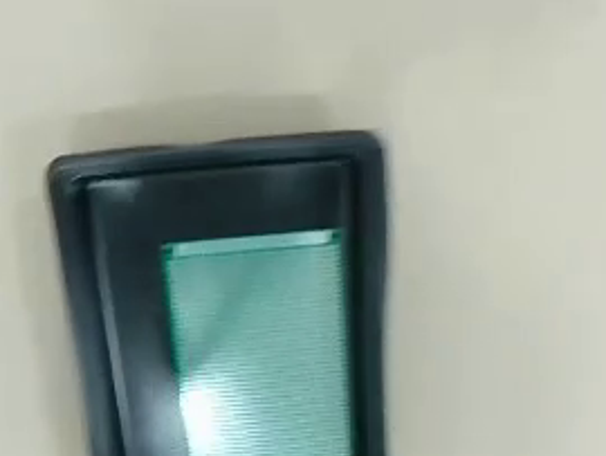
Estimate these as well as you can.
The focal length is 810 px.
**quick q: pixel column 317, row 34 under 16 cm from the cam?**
No

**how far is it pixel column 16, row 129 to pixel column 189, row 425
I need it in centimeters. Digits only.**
16.1

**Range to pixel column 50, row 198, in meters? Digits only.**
0.321

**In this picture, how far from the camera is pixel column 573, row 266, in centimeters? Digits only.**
37.4

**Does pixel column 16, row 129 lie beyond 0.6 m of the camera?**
No

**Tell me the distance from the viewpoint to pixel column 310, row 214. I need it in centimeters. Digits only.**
35.9

